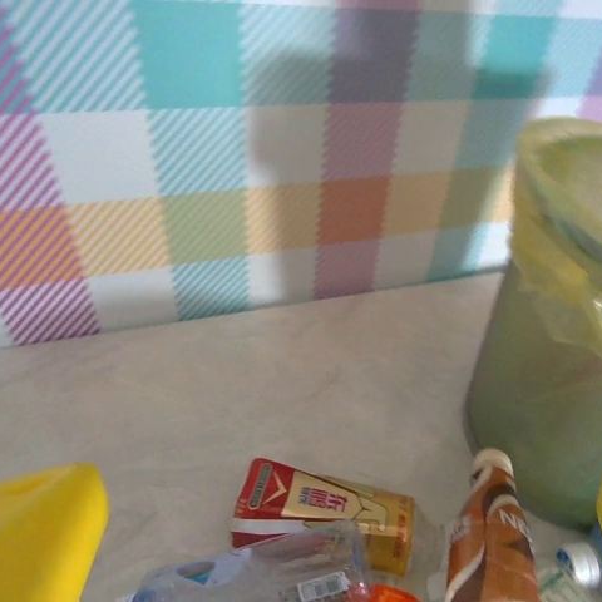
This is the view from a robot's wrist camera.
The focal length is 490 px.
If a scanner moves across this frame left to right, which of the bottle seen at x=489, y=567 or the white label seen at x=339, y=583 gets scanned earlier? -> the white label
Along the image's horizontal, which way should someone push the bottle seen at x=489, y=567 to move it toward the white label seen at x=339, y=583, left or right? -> left
